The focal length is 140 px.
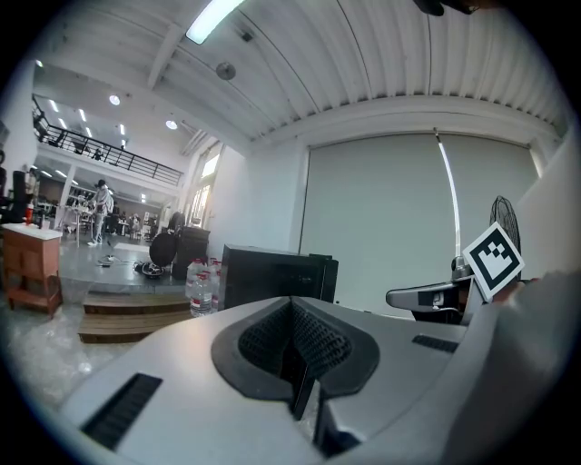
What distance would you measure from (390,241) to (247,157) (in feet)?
9.828

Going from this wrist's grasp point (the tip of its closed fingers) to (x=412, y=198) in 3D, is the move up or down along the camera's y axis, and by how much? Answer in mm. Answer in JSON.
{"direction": "up", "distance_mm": 431}

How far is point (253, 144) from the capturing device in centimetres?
252.4

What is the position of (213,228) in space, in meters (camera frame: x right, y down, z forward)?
(-1.771, -0.065, 2.959)

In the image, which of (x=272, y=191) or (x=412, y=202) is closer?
(x=412, y=202)

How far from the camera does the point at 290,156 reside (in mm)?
2012

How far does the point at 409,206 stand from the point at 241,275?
5.870 feet

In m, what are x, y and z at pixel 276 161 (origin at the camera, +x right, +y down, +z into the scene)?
(-0.228, -1.185, 2.166)

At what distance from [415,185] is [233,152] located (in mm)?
3794

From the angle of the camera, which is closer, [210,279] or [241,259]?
[241,259]

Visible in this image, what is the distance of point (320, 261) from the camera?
0.590 meters

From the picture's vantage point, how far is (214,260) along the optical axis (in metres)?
2.027

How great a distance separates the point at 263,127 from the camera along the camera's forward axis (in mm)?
2175

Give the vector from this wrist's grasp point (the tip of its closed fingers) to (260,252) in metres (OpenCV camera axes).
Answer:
(-0.113, 0.020, 0.365)

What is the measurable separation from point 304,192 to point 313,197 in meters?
0.171

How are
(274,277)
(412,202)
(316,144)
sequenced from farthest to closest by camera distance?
1. (316,144)
2. (412,202)
3. (274,277)

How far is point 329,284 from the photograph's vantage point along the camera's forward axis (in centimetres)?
55.1

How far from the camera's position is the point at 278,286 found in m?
0.517

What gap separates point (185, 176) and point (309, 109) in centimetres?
713.4

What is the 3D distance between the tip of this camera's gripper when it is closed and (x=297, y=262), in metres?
0.445

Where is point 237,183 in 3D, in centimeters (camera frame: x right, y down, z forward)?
(-110.5, -99.7, 270.3)

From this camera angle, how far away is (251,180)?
243.5 cm

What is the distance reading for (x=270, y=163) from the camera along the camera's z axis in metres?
2.249

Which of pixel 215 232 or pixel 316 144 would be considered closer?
pixel 316 144

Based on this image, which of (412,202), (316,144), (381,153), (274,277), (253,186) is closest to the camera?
(274,277)

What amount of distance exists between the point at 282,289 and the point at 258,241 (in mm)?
1610

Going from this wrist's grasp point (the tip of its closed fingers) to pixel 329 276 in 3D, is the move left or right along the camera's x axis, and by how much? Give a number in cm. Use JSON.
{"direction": "right", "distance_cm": 15.8}
